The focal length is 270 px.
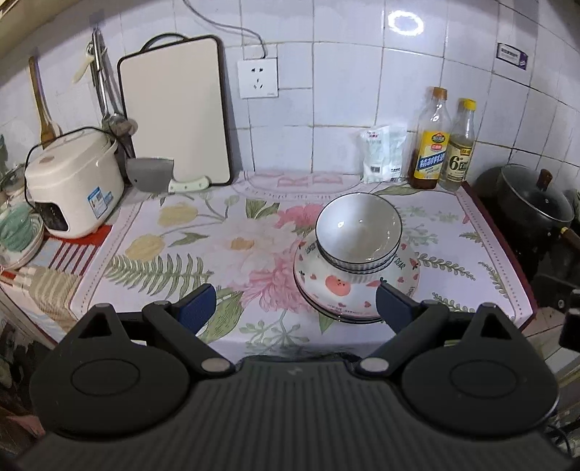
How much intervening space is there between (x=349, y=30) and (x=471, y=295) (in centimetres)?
57.0

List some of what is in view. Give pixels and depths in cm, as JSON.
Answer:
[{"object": "stacked bowls", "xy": [357, 232], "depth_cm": 39.0}]

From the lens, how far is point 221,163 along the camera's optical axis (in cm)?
62.1

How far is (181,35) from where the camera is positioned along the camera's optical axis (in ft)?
1.484

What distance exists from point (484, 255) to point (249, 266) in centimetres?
47.9

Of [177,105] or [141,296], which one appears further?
[177,105]

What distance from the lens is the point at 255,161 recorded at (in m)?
0.682

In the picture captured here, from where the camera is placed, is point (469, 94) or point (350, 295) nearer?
point (350, 295)

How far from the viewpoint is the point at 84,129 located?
1.680 ft

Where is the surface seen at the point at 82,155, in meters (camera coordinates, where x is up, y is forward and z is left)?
(0.151, 0.445, 0.461)

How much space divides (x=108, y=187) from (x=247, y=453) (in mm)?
697

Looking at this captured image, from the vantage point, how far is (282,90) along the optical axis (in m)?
0.553

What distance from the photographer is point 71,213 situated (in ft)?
1.502

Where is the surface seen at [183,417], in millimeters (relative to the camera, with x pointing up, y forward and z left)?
(-39, 41, 22)

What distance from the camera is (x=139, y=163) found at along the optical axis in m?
0.616

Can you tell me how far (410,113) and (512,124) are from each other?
1.115ft

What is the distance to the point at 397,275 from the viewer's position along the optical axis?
41.0 centimetres

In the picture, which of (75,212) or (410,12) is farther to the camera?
(75,212)
